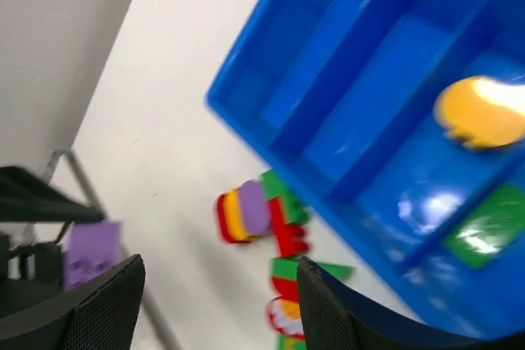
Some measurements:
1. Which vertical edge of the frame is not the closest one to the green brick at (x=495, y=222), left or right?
Left.
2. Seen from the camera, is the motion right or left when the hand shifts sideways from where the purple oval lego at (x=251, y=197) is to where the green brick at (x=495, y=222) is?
Right.
